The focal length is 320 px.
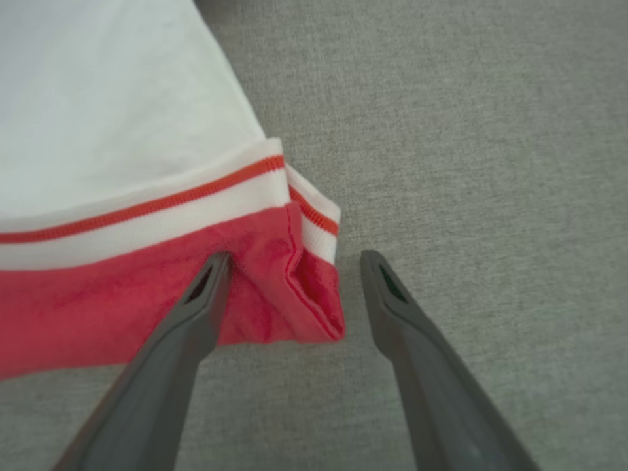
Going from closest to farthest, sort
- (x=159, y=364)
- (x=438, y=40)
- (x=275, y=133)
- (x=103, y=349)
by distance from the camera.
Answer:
(x=159, y=364), (x=103, y=349), (x=275, y=133), (x=438, y=40)

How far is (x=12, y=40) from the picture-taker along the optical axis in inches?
4.33

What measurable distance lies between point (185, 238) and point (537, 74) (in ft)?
0.514

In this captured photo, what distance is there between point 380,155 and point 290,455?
0.103 metres

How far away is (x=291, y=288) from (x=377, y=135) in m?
0.067

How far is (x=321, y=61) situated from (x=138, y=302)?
11.3 cm

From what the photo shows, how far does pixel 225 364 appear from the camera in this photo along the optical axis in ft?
0.319

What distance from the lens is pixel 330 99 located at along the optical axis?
0.410 feet

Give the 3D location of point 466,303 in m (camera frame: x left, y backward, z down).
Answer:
(-0.050, -0.111, 0.022)

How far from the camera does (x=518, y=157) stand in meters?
0.128

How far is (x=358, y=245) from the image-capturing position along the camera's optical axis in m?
0.111

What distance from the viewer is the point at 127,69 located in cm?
11.4

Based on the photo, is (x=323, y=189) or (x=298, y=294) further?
(x=323, y=189)

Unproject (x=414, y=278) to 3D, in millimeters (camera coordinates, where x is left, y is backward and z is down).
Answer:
(-33, -111, 14)

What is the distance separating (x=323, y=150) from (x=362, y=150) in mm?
14

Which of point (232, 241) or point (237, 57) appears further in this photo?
point (237, 57)

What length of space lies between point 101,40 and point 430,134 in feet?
0.429

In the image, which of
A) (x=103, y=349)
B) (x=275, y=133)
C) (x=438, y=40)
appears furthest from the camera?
(x=438, y=40)

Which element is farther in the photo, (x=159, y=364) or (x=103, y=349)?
(x=103, y=349)

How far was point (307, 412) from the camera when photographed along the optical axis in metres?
0.097

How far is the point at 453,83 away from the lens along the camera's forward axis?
13.4 cm

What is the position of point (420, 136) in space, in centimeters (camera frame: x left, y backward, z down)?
(-4.0, -12.5, -3.7)

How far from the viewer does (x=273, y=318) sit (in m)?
0.100
